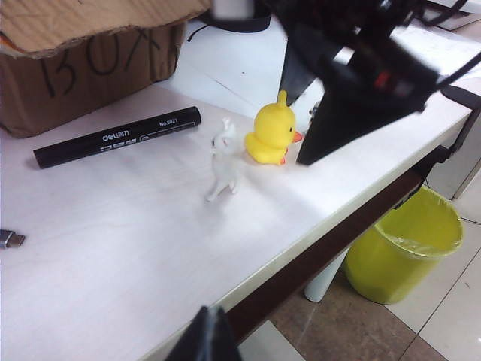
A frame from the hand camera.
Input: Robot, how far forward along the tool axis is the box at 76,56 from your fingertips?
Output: approx. 0.229 m
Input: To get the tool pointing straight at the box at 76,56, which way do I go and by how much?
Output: 0.133 m to the left; 0.033 m up
